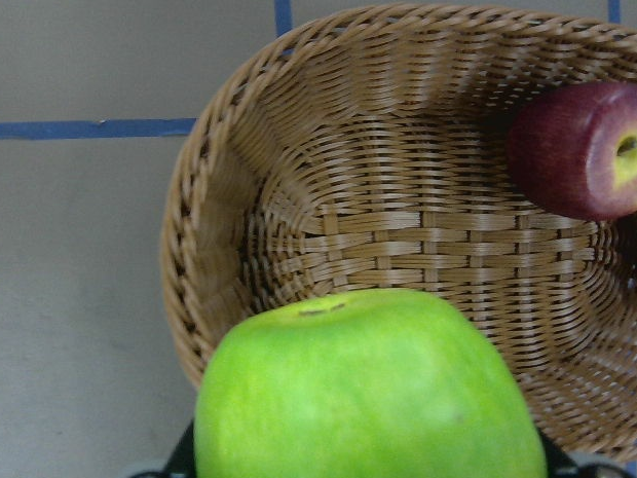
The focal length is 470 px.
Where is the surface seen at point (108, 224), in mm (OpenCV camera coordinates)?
(-118, -8, 268)

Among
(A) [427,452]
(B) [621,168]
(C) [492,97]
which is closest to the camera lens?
(A) [427,452]

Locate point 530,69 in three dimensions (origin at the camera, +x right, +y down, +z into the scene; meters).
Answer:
(0.126, -0.101, 0.279)

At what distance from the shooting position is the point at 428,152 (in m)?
0.300

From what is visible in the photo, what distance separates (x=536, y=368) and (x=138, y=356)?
254 millimetres

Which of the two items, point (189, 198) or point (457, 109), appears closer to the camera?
point (189, 198)

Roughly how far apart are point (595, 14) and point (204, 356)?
13.61 inches

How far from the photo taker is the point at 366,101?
0.282 meters

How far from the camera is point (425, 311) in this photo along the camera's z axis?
0.476ft

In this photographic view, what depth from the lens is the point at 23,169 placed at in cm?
25.8

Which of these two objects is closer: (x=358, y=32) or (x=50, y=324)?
(x=358, y=32)

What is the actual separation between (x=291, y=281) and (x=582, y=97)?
0.187m

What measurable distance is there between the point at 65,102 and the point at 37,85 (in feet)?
0.053

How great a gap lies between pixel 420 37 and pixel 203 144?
0.417 ft

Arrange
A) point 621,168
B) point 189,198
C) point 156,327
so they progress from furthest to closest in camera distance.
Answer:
1. point 156,327
2. point 621,168
3. point 189,198

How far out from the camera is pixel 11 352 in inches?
10.25

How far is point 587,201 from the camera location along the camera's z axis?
249mm

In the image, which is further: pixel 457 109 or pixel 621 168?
pixel 457 109

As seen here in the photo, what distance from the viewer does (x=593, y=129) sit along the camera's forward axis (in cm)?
24.0

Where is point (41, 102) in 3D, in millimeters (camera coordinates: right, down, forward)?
(-151, -75, 259)

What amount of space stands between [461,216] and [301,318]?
0.187 m

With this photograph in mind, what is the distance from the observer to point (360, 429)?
4.48 inches

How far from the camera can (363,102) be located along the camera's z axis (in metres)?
0.281
